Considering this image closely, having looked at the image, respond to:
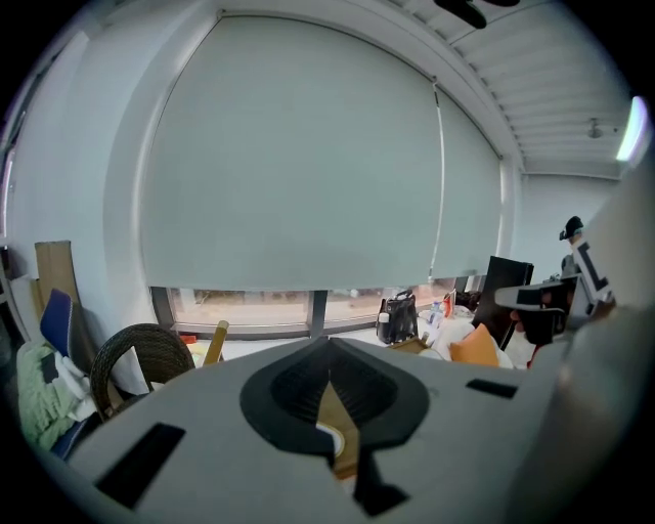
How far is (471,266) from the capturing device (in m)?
1.33

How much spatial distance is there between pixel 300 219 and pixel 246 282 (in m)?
0.38

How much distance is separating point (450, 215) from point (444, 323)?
926mm

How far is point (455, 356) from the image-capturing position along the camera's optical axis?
0.70 metres

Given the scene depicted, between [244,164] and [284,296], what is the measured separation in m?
0.80

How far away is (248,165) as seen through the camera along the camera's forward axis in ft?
1.81

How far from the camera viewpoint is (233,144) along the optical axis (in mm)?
508

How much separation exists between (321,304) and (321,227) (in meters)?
0.43

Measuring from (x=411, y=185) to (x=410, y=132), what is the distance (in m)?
0.38

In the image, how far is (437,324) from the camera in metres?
1.09

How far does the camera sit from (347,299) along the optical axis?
4.067ft

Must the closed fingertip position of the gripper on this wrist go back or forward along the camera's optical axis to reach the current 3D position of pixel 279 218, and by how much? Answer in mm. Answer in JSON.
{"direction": "forward", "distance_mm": 533}

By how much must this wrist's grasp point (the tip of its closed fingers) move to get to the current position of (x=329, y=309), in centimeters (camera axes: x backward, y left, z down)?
(-107.2, -0.8, 32.3)

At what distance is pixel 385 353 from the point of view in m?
0.08

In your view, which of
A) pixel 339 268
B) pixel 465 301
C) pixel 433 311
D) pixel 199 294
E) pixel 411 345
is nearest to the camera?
pixel 411 345

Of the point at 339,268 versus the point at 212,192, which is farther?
the point at 339,268

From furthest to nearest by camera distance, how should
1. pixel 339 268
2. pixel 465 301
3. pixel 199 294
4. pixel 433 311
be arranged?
pixel 465 301 > pixel 433 311 > pixel 199 294 > pixel 339 268

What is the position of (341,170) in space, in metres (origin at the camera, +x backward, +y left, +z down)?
(-0.679, -0.069, -0.441)

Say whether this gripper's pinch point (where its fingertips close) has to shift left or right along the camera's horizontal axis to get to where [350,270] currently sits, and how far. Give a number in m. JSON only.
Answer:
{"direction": "right", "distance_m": 0.116}

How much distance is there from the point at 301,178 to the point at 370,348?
2.314 feet

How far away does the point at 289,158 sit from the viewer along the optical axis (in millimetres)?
596

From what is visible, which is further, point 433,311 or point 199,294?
point 433,311

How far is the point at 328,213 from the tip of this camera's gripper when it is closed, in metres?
0.66

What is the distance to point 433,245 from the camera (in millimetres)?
994

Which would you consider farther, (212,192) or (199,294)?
(199,294)

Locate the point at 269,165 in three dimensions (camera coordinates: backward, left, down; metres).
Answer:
(-0.579, 0.246, -0.416)

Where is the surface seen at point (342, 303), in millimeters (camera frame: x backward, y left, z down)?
(-1228, -125, 340)
